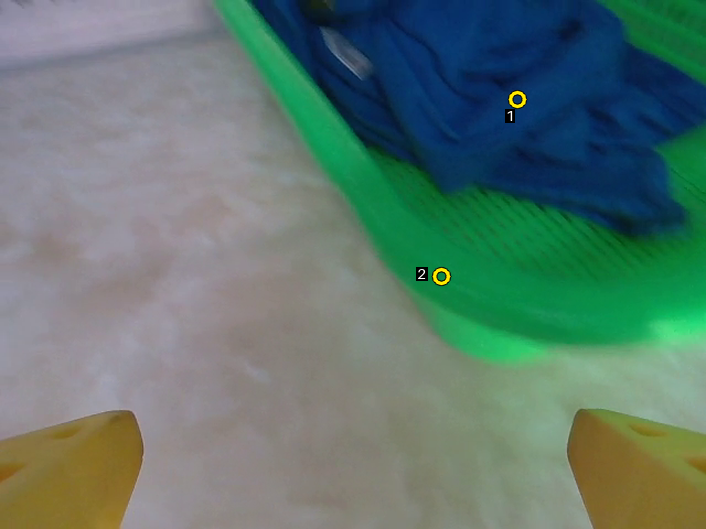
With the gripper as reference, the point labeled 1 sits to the right.
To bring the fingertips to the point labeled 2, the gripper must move 2.3 centimetres right, 2.0 centimetres up and 3.5 centimetres forward.
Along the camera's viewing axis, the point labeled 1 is 22.8 centimetres out.
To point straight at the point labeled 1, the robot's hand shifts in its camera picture up.
